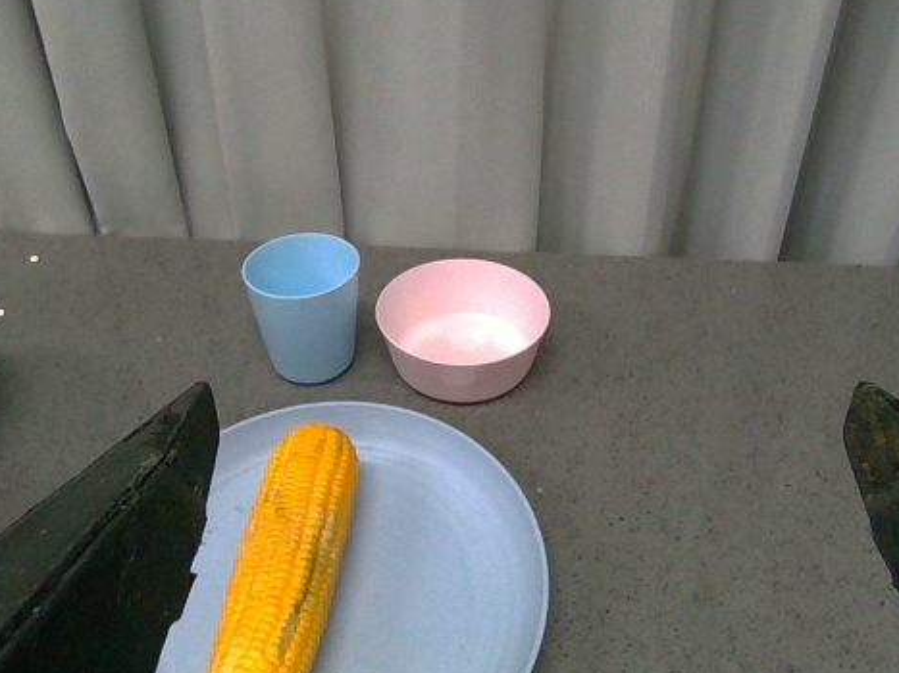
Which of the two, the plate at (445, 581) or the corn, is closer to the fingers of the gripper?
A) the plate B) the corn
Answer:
B
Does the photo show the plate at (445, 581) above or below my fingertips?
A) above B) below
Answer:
B
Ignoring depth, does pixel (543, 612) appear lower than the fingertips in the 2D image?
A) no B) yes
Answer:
B
